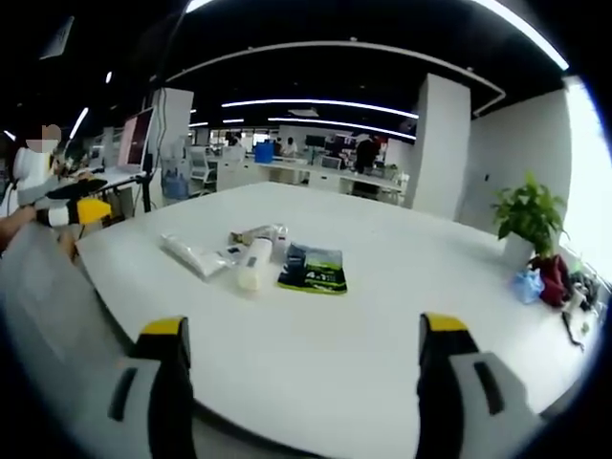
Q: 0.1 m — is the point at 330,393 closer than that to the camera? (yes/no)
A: No.
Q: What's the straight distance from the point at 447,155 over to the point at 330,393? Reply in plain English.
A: Just about 2.89 m.
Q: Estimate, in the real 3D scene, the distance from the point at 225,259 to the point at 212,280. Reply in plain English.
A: Roughly 0.07 m in a straight line.
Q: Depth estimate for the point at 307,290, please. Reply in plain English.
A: Somewhere near 0.31 m.
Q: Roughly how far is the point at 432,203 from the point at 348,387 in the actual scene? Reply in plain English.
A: It's about 2.83 m.
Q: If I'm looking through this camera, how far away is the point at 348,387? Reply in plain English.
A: I'd say 0.16 m.
